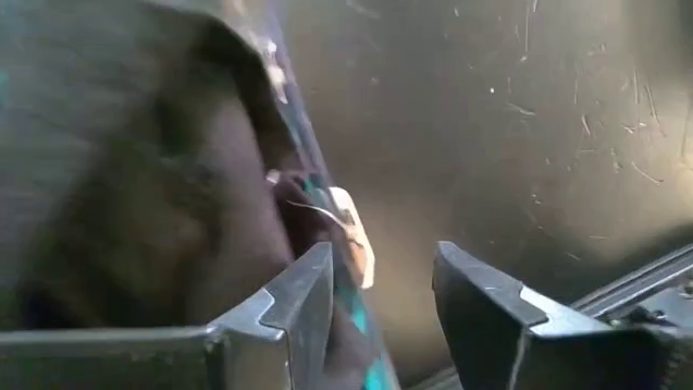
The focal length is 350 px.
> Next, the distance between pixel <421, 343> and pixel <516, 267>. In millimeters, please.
78 millimeters
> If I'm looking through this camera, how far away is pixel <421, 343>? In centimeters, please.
22.8 centimeters
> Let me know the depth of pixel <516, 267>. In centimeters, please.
22.6 centimeters
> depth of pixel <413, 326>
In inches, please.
8.9 inches
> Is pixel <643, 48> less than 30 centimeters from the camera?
yes
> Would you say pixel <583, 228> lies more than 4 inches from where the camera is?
yes
